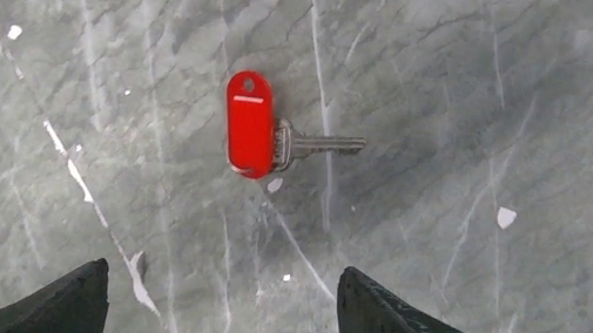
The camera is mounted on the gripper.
How far are the fingers' ends from the key @ (296, 145), in cm? Tell me briefly.
=> Measured from the fingertips, the key @ (296, 145) is 10.3cm away.
